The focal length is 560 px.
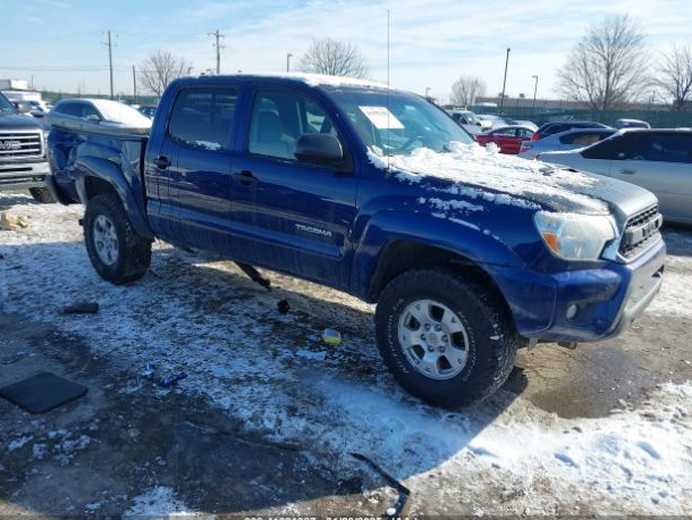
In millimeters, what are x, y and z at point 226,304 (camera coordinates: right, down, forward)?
(-1090, 408, 5081)

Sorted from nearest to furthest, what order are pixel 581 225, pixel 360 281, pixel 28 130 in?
pixel 581 225 → pixel 360 281 → pixel 28 130

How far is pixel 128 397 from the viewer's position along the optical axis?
348 centimetres

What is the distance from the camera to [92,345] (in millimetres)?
4190

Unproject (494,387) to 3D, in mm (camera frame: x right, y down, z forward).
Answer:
(860, 741, 3253)

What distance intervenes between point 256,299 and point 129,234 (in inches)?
53.3

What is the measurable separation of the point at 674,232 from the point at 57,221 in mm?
9330

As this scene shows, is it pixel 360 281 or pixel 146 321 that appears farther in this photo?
pixel 146 321

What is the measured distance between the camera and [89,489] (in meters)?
2.67

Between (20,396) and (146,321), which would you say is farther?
(146,321)

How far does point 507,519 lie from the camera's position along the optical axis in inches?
102

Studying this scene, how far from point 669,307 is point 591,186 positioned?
264cm

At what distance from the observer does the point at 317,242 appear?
3.81 m

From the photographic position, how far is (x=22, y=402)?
132 inches

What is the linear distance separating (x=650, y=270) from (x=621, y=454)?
44.4 inches

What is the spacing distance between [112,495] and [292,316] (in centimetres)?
241

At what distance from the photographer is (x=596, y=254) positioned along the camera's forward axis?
3.02m

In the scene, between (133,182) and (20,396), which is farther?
(133,182)

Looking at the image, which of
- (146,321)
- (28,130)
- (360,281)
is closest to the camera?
(360,281)

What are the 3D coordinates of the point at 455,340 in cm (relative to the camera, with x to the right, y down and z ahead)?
(65, 48, 334)

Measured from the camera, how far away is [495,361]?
3.14 m

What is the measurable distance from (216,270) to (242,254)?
6.19 ft

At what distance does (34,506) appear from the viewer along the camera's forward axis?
8.41 feet
